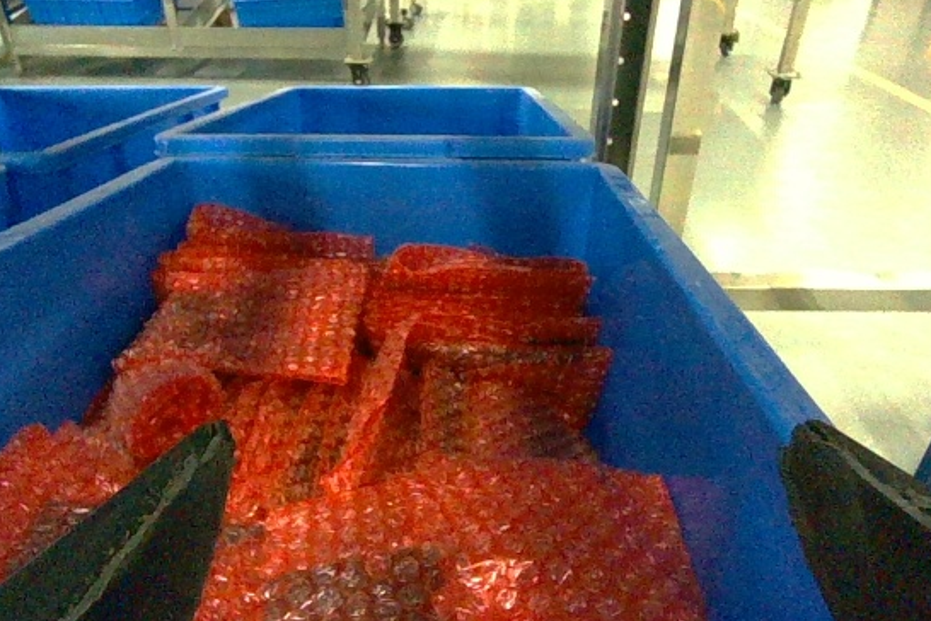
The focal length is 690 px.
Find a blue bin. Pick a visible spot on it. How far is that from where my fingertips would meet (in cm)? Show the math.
Where the fingertips would meet: at (499, 443), depth ≈ 10.1 cm
Blue bin: at (338, 111), depth ≈ 95.6 cm
Ahead = object depth - fingertip depth = 95.6 - 10.1 = 85.5 cm
Right of the fingertips ≈ -14.8 cm
Down from the fingertips ≈ -26.8 cm
Distance = √(ahead² + right² + down²) = √(85.5² + (-14.8)² + (-26.8)²) = 90.8 cm
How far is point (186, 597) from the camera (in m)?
0.086
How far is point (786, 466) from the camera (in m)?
0.101
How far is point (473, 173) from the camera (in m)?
0.515
